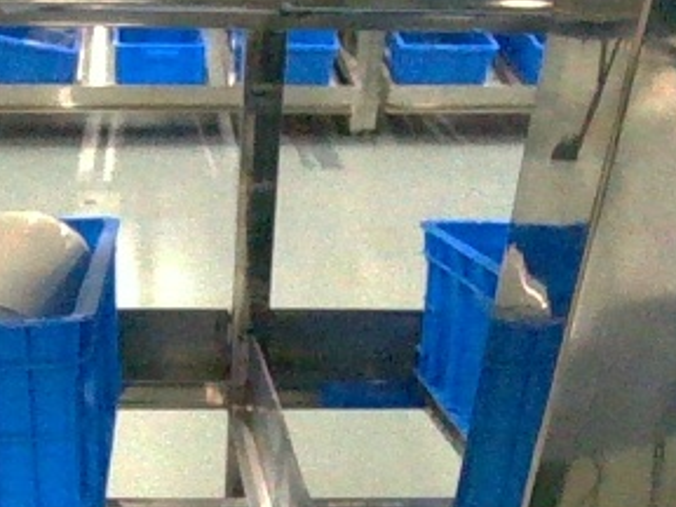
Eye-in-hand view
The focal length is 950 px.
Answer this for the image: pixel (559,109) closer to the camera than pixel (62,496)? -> yes
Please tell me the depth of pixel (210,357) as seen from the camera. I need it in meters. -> 1.036 m
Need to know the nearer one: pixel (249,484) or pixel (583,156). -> pixel (583,156)
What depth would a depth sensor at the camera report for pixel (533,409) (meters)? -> 0.203 m
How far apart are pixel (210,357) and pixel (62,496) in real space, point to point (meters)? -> 0.441 m
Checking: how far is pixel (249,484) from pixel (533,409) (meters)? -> 0.600 m
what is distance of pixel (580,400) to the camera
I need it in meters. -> 0.197 m
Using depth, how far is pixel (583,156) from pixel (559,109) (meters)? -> 0.013 m
